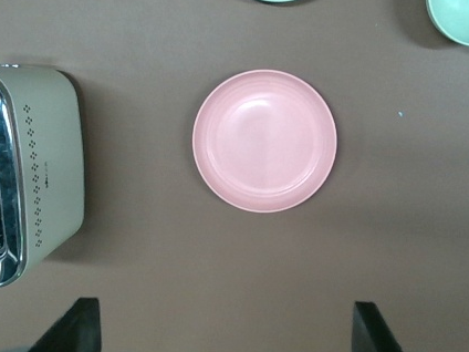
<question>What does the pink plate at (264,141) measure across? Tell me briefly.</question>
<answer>roughly 200 millimetres</answer>
